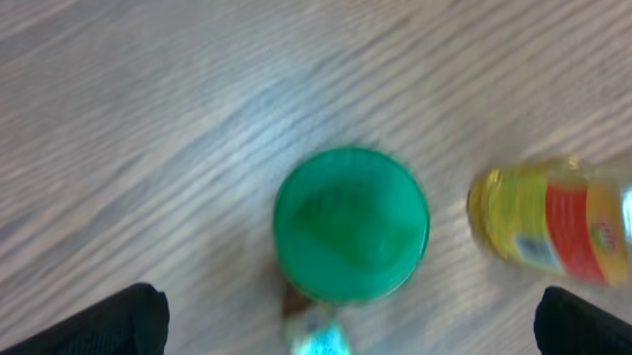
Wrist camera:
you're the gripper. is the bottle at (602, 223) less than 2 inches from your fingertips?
no
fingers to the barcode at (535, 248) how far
12.9 centimetres in a straight line.
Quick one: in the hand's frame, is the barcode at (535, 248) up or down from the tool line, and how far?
It's 4.1 centimetres down.
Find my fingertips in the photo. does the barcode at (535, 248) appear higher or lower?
The barcode at (535, 248) is higher in the photo.
